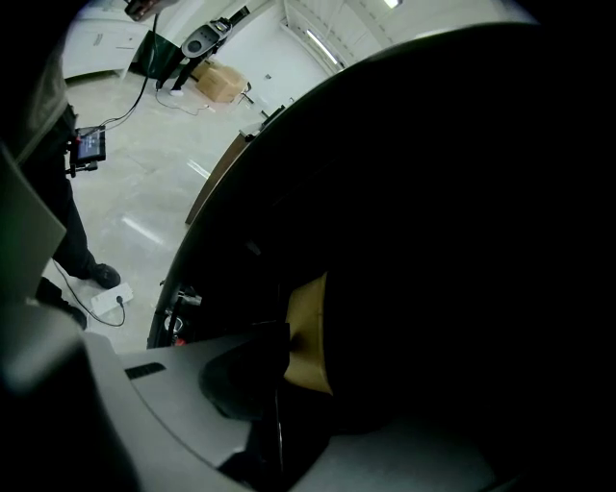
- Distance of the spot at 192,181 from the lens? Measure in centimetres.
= 106.4
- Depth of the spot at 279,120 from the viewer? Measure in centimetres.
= 7.1
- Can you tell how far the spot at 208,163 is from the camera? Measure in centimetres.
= 129.2
